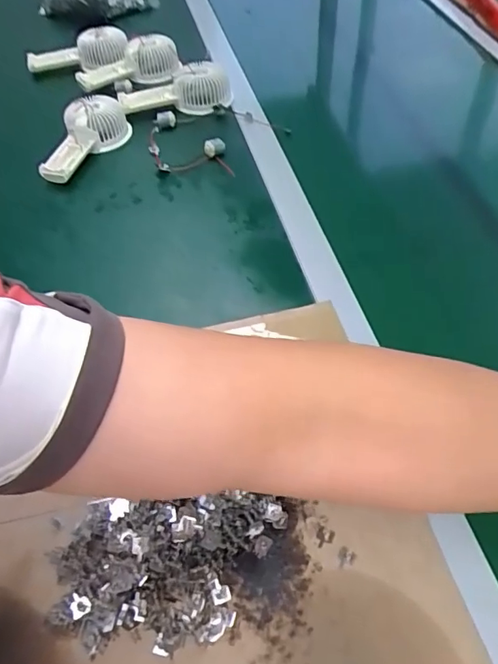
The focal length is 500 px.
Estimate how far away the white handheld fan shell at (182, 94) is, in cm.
72.2
